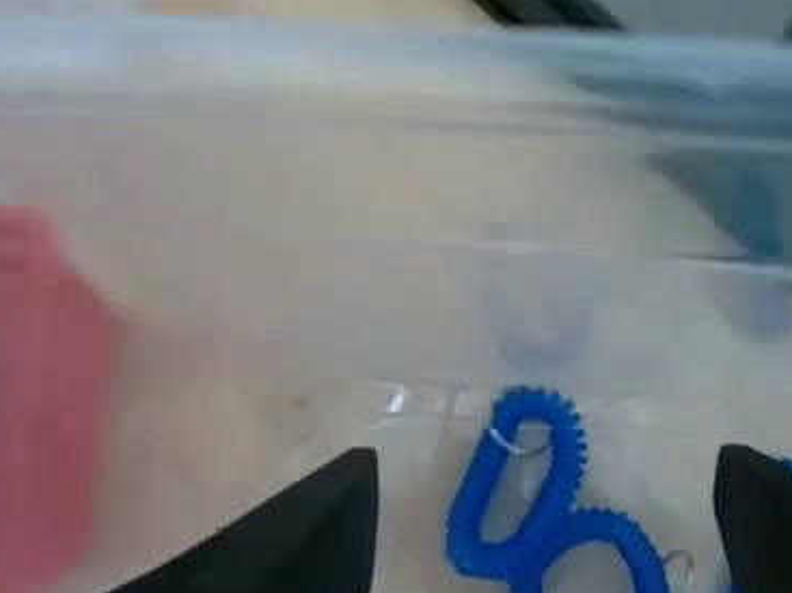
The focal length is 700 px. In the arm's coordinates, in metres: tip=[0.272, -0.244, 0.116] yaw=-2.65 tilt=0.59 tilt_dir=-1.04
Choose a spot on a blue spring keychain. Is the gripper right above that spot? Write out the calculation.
Blue spring keychain: pixel (555, 527)
Spot straight below the gripper: (517, 498)
Gap right in the image ≈ 0.012 m
Gap up in the image ≈ -0.009 m
Image right, in the arm's axes = (cos(yaw), sin(yaw)) = (cos(-2.65), sin(-2.65)) = (-0.882, -0.472)
Image up, in the arm's axes = (-sin(yaw), cos(yaw)) = (0.472, -0.882)
Move = gap right * image right + gap up * image up = 0.012 * (-0.882, -0.472) + (-0.009) * (0.472, -0.882) = (-0.015, 0.002) m
New position = tip + move = (0.272, -0.244) + (-0.015, 0.002) = (0.257, -0.242) m
Distance to move = sqrt((-0.015)^2 + 0.002^2) = 0.015 m
Lined up (within 0.02 m)? 0.015 < 0.02, so yes
